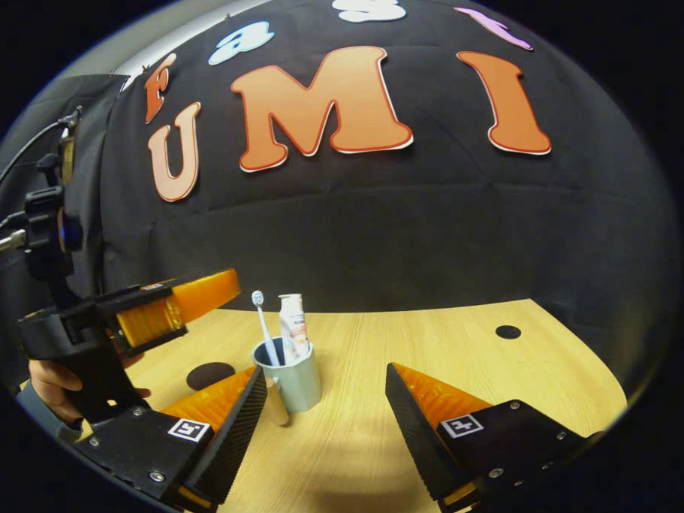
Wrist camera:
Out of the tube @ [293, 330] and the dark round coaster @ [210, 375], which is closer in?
I'd say the tube.
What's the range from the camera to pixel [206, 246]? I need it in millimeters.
Its depth is about 582 millimeters.
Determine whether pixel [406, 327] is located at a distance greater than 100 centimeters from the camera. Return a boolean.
False
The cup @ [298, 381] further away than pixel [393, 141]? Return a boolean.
False
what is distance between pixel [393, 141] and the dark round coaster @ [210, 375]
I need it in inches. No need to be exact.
~23 inches
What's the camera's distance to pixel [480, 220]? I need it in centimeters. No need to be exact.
It's roughly 41 centimeters from the lens.
